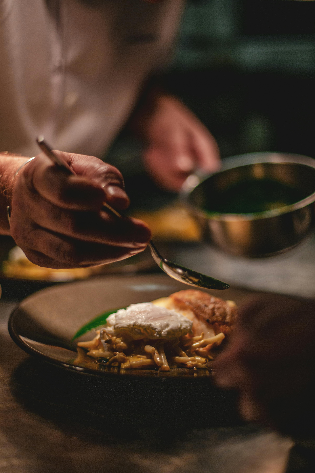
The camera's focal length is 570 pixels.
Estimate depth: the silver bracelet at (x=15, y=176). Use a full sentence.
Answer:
The silver bracelet at (x=15, y=176) lies at roughly 458 millimeters from the camera.
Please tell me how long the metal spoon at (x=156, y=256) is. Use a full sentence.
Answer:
End to end, the metal spoon at (x=156, y=256) spans about 199 millimeters.
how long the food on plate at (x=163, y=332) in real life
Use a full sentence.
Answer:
Tip to tip, the food on plate at (x=163, y=332) measures about 142 millimeters.
